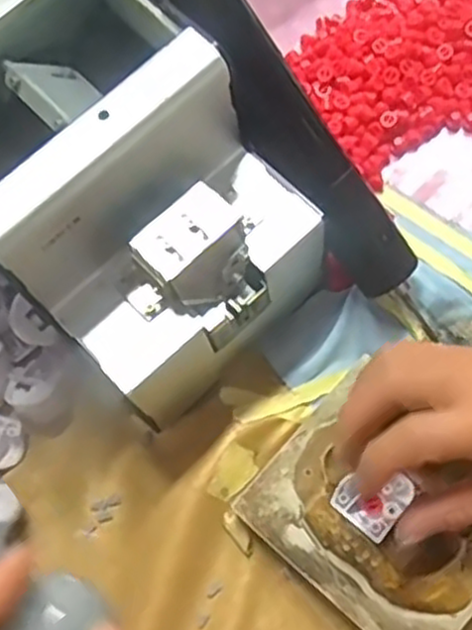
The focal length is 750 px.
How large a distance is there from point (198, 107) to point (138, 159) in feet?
0.17

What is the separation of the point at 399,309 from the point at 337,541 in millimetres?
131

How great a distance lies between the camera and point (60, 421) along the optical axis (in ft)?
1.36

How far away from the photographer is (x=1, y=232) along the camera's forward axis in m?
0.29

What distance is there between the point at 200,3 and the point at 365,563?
264mm

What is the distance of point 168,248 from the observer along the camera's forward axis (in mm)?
328

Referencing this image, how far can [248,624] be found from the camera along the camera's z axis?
36.4 cm

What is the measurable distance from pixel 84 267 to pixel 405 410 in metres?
0.15

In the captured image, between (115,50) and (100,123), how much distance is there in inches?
4.24

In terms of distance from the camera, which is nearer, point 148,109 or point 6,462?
point 148,109

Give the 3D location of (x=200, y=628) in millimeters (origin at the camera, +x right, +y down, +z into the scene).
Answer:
(-17, 155, 366)

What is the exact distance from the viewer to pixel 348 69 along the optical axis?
45.8 cm

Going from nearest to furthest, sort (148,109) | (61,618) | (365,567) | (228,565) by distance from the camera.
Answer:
(61,618), (148,109), (365,567), (228,565)

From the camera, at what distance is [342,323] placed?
0.41 metres

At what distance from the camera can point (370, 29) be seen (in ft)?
1.54

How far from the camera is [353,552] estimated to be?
341 mm

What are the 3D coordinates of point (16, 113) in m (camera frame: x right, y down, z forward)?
(-0.100, -0.092, 0.351)

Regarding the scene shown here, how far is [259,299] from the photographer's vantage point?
1.202 feet

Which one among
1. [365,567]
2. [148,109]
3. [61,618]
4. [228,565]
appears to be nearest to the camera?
[61,618]

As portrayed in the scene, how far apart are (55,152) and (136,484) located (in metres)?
0.18

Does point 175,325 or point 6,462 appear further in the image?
point 6,462

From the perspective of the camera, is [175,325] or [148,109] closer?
[148,109]

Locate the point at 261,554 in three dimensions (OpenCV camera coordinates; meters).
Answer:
(0.013, 0.121, 0.374)
